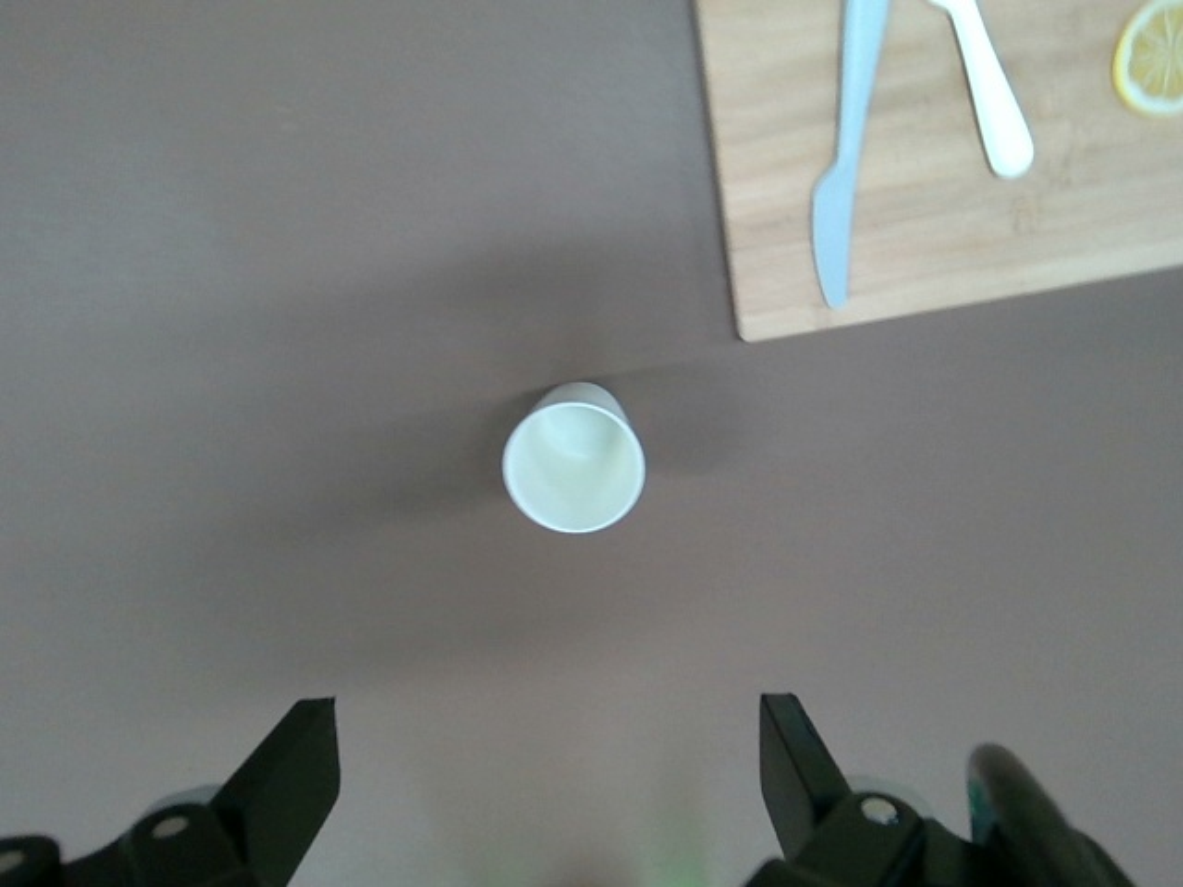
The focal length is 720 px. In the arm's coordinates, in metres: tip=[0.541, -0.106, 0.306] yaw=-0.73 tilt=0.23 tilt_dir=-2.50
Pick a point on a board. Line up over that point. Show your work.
Board: pixel (945, 159)
Going straight down, the gripper lands at: (591, 401)
Error right in the picture ≈ 0.199 m
Error up in the picture ≈ 0.126 m
Picture right, in the arm's axes = (cos(yaw), sin(yaw)) = (cos(-0.73), sin(-0.73)) = (0.745, -0.667)
Picture up, in the arm's axes = (-sin(yaw), cos(yaw)) = (0.667, 0.745)
Move = error right × picture right + error up × picture up = 0.199 × (0.745, -0.667) + 0.126 × (0.667, 0.745) = (0.232, -0.039) m
New position = tip + move = (0.541, -0.106) + (0.232, -0.039) = (0.773, -0.145) m
Distance to move = √(0.232² + (-0.039)²) = 0.235 m
Lined up to begin with (within 0.02 m)? 0.235 ≥ 0.02, so no
